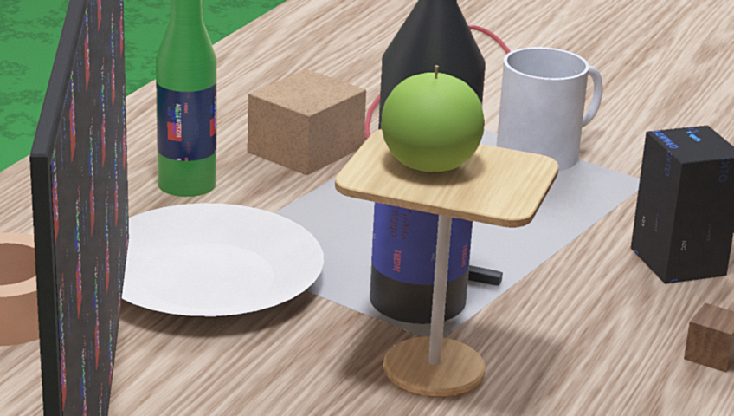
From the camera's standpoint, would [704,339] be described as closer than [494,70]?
Yes

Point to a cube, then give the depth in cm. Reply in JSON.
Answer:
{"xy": [711, 338], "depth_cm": 140.1}

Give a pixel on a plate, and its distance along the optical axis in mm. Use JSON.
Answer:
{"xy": [217, 259], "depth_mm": 1535}

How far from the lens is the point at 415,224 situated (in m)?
1.412

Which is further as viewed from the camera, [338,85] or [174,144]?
[338,85]

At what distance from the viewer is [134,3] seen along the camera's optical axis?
433.2 centimetres

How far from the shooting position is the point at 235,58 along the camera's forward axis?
1.990 meters

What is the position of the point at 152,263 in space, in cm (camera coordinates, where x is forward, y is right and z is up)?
(152.4, -19.8, -5.1)

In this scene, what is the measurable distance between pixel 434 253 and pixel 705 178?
26.9 cm

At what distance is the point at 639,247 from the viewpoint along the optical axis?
158.1cm

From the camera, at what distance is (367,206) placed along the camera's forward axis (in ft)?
5.428

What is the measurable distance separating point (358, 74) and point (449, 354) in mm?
636

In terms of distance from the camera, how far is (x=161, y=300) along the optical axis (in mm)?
1463

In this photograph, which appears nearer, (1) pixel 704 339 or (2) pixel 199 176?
(1) pixel 704 339

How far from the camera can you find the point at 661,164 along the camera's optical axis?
1.519 metres

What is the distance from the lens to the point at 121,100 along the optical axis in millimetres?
1239

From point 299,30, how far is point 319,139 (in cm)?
40.5

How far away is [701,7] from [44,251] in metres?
1.610

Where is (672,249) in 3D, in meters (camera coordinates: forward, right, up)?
(1.523, 0.282, -0.038)
